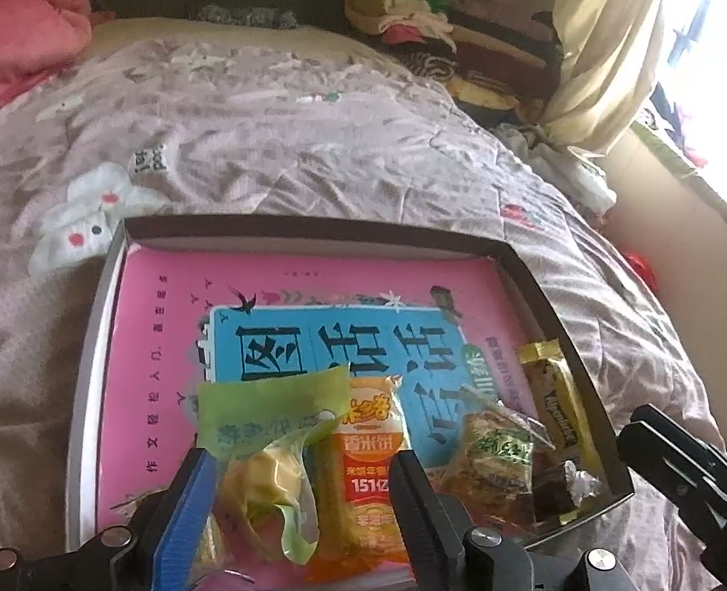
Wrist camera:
Which is further off, the green-topped snack bag at (265, 456) or pixel (393, 450)?
A. the green-topped snack bag at (265, 456)
B. pixel (393, 450)
B
camera to the orange rice cracker pack at (367, 482) distance pls
A. 10.2 cm
B. 16.2 cm
B
how far away is the grey tray at (88, 403) from the camera in this shot
A. 8.9 cm
B. 15.1 cm
C. 25.6 cm
D. 5.3 cm
B
